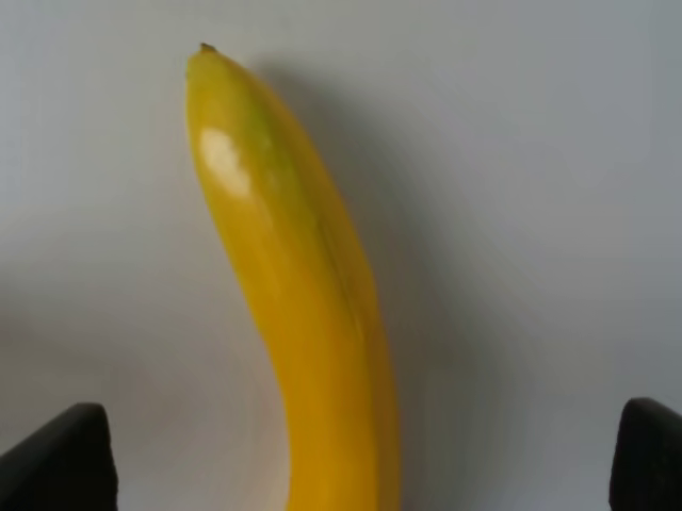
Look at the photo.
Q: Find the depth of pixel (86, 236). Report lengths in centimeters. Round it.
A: 21
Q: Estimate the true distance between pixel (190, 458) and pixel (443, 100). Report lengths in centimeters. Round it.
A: 15
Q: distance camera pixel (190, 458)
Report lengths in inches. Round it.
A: 9
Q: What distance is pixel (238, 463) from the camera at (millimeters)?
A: 225
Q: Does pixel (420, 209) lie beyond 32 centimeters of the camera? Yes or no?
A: no
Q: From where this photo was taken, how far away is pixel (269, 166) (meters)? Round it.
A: 0.16
